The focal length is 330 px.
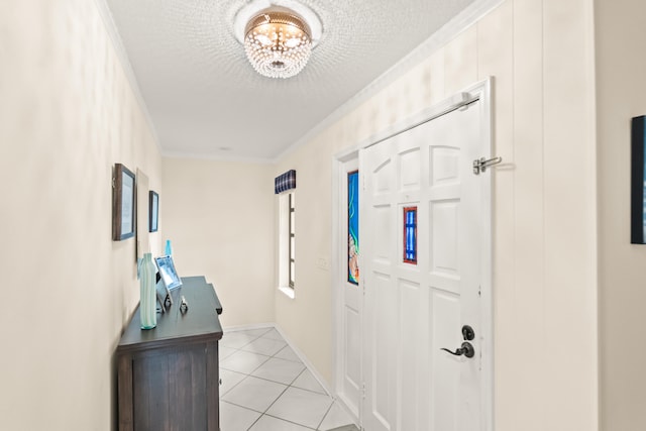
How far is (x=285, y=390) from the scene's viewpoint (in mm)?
3000

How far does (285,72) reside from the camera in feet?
5.48

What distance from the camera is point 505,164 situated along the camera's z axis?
1.31 metres

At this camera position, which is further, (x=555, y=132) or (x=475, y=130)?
(x=475, y=130)

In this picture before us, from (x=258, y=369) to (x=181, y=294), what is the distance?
125cm

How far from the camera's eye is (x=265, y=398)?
112 inches

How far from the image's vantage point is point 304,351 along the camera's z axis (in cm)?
357

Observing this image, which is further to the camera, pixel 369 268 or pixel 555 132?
pixel 369 268

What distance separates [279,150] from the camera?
169 inches

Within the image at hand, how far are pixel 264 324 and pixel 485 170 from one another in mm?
4193

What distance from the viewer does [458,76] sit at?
1.55m

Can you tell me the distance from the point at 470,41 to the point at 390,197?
3.07 ft

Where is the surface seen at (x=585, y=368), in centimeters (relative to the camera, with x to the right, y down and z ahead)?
(84, 49, 104)

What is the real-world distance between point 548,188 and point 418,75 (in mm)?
996

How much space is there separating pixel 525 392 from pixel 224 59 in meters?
2.15

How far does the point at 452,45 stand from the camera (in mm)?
1579

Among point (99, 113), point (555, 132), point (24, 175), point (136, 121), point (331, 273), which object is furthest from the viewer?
point (331, 273)

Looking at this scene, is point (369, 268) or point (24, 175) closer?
point (24, 175)

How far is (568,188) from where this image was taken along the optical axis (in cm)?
109

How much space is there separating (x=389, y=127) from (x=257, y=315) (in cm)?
368

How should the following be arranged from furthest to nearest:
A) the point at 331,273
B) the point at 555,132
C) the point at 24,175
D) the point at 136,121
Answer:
the point at 331,273, the point at 136,121, the point at 555,132, the point at 24,175

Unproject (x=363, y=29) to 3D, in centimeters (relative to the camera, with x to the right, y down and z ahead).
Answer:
(20, -91, 160)

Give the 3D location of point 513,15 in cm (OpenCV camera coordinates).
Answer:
(75, -78, 128)
